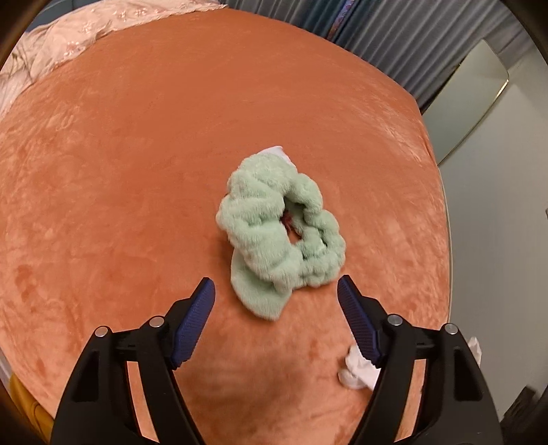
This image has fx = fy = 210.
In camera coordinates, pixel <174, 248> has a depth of 0.219 meters.
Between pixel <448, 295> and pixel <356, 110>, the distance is 0.529 meters.
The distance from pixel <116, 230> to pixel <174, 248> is 0.081 meters.
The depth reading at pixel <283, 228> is 0.171 meters.
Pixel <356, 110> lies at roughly 0.495 meters from the camera.
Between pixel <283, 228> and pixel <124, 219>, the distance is 0.195 meters.
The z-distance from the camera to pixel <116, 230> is 0.202 meters.
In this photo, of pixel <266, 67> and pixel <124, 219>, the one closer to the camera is pixel <124, 219>.
